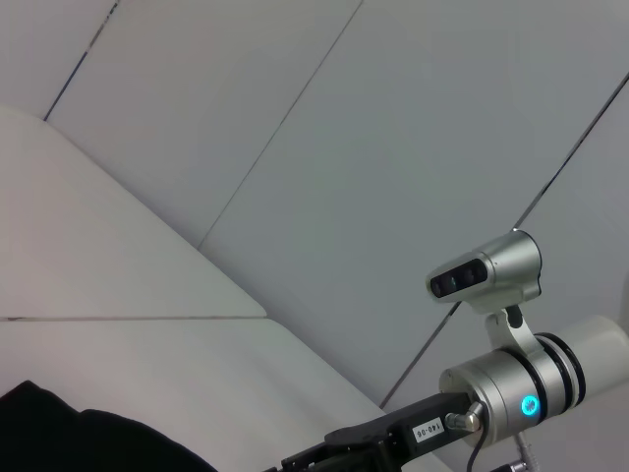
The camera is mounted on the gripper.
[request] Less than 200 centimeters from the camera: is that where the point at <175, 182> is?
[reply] yep
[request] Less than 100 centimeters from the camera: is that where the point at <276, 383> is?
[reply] yep
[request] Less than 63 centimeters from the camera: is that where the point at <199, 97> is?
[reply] nope
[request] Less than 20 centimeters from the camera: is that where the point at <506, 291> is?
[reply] nope
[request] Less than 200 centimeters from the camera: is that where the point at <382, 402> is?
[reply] yep
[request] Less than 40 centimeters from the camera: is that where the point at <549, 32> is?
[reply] nope
